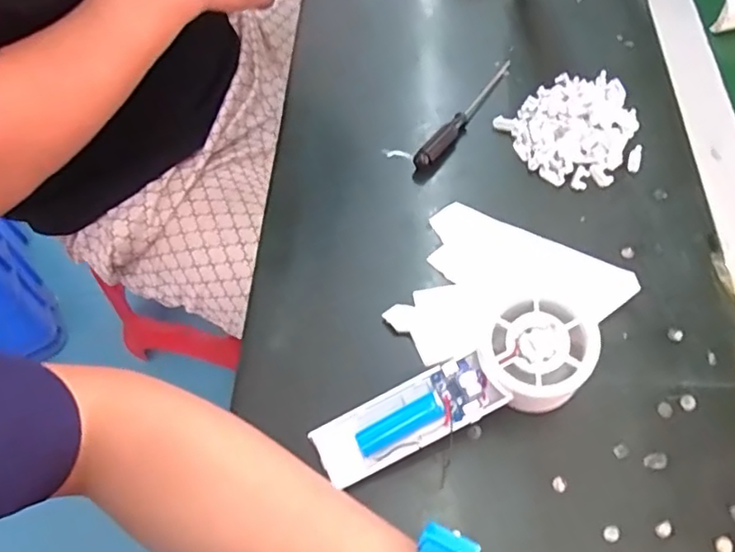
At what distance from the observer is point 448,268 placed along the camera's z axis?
0.383 metres

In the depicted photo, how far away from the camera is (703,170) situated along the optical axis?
16.20 inches

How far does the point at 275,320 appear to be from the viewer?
0.378m

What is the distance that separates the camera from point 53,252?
125.2cm

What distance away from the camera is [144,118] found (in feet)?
1.892

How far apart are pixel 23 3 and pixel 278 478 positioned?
0.410 m

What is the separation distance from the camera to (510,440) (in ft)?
1.065

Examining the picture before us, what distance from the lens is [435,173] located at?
433 mm

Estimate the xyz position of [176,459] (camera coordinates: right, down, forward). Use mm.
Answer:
(-94, 90, 287)

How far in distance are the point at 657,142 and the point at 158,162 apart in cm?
49.1

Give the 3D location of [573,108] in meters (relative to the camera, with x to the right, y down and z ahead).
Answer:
(0.150, -0.122, 0.426)

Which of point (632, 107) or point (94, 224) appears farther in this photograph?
point (94, 224)

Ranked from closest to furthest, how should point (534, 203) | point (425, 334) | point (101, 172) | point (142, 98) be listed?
point (425, 334)
point (534, 203)
point (142, 98)
point (101, 172)

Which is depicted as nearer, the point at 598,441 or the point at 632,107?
the point at 598,441

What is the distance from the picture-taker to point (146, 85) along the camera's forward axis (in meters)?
0.548

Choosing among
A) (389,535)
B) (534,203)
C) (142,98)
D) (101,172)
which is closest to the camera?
(389,535)

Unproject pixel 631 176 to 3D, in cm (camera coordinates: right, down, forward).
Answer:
(18.6, -7.0, 41.4)

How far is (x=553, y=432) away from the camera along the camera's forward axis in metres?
0.326

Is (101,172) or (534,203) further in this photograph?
(101,172)

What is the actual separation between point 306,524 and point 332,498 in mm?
17

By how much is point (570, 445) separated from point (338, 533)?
5.33 inches

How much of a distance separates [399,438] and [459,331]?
0.085m

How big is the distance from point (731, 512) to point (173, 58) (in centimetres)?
56.2
